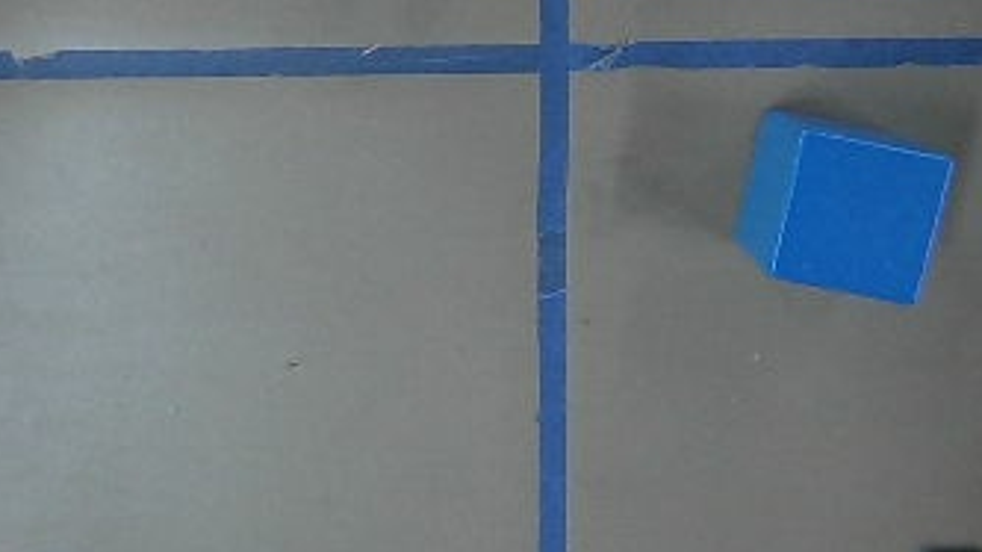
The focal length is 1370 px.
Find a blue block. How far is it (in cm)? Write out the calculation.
Location: (844, 202)
Edge pixels: (749, 188), (936, 229)
Apparent span = √((936 − 749)² + (229 − 188)²) = 191 px
Real span ≈ 6.1 cm
Depth = focal length × real span ÷ apparent span = 1370 × 6.1 ÷ 191 = 43.8 cm
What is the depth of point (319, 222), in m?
0.487
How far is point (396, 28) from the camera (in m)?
0.478
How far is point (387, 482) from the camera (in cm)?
49.7
